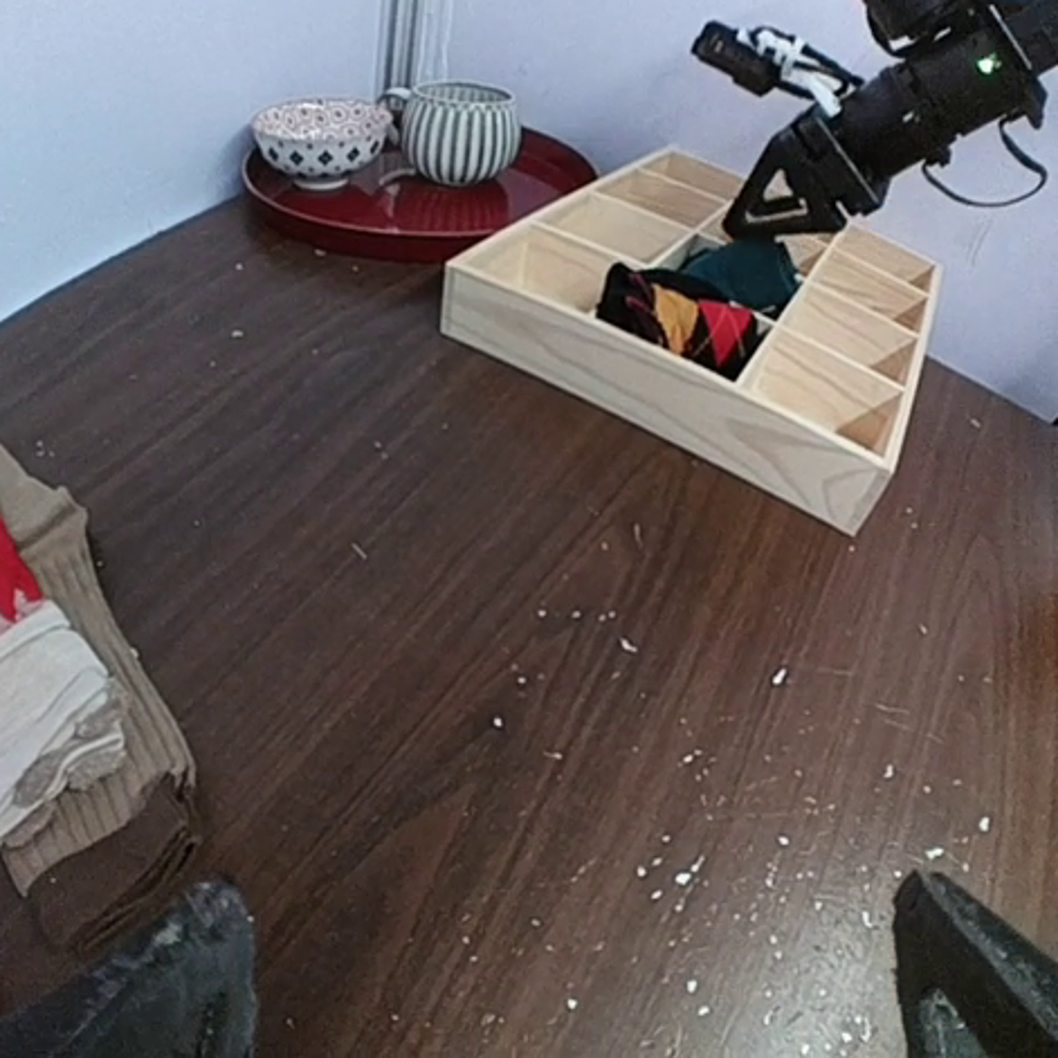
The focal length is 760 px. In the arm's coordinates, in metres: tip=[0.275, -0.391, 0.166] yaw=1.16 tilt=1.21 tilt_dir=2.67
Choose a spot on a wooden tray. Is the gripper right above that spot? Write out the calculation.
Wooden tray: pixel (807, 430)
Where the gripper would land: (494, 1039)
Gap right in the image ~ 0.132 m
Gap up in the image ~ 0.264 m
Image right, in the arm's axes = (cos(yaw), sin(yaw)) = (cos(1.16), sin(1.16)) = (0.399, 0.917)
Image up, in the arm's axes = (-sin(yaw), cos(yaw)) = (-0.917, 0.399)
Move = gap right * image right + gap up * image up = 0.132 * (0.399, 0.917) + 0.264 * (-0.917, 0.399) = (-0.189, 0.226) m
Target = tip + move = (0.275, -0.391) + (-0.189, 0.226) = (0.086, -0.165) m
Length of the move = sqrt((-0.189)**2 + 0.226**2) = 0.295 m
Lined up (within 0.02 m)? 0.295 >= 0.02, so no
